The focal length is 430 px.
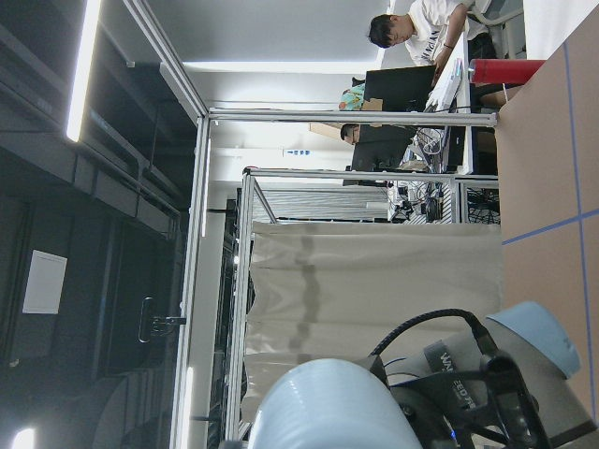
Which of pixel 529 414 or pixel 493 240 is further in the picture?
pixel 493 240

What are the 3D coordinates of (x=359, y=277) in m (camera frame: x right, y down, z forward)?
(0.254, 0.233, 1.855)

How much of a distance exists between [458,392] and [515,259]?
0.971 m

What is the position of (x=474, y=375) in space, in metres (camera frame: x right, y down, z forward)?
(0.128, 0.112, 0.318)

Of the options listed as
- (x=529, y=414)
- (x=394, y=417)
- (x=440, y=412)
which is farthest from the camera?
(x=440, y=412)

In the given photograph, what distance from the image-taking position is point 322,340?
1815 millimetres

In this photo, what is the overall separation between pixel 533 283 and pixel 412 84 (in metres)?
1.336

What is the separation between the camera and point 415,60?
300.7 cm

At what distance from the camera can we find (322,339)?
5.960ft

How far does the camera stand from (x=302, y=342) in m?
1.818

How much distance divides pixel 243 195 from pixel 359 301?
27.83 inches

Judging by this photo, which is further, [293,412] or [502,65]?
[502,65]

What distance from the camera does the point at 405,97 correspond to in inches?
85.32

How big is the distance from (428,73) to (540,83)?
1.073 meters

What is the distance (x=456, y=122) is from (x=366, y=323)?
90.3 cm

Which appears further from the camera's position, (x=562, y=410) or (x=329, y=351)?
(x=329, y=351)

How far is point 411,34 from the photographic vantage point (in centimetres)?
279.6

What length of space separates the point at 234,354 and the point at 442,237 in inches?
39.68

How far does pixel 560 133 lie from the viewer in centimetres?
97.1

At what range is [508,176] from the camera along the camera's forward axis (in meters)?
1.239

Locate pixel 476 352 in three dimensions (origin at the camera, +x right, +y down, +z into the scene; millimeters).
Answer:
(151, 111, 371)

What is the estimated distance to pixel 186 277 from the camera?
4.171 ft

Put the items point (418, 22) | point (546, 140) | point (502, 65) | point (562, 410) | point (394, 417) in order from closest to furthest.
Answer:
1. point (394, 417)
2. point (562, 410)
3. point (546, 140)
4. point (502, 65)
5. point (418, 22)
